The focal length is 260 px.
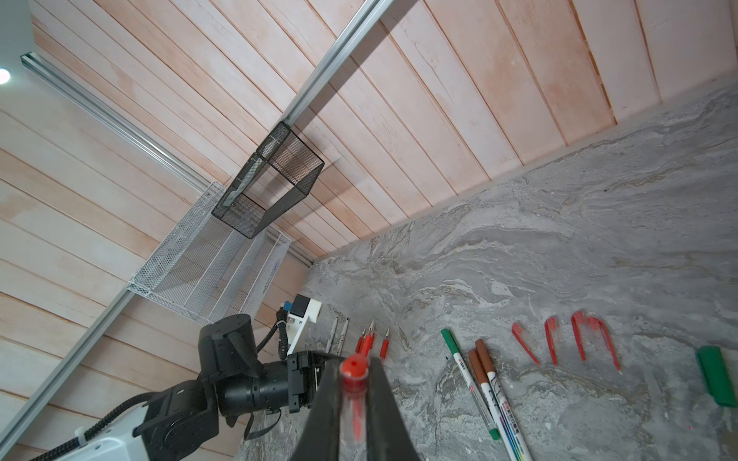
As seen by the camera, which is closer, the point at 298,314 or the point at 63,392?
the point at 298,314

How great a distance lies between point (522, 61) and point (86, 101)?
1.052 meters

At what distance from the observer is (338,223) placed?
837mm

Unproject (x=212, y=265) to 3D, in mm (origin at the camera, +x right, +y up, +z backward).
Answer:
(-389, -102, -726)

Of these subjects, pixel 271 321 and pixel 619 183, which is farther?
pixel 271 321

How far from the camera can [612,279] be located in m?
0.297

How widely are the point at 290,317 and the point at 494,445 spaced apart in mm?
295

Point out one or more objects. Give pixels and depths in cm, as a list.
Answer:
- red cap (354, 383): 7.9 cm

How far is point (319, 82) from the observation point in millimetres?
481

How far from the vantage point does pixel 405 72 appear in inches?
18.51

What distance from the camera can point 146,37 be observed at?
56.5cm

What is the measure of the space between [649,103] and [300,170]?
68.1cm

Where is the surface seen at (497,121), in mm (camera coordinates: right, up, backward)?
(272, 183, -475)

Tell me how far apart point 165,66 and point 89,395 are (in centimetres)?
73.5

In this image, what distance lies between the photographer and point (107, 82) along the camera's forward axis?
0.686 metres

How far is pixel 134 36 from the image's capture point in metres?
0.570

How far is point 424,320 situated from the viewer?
0.459 meters

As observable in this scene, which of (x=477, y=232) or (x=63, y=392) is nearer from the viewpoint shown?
(x=477, y=232)
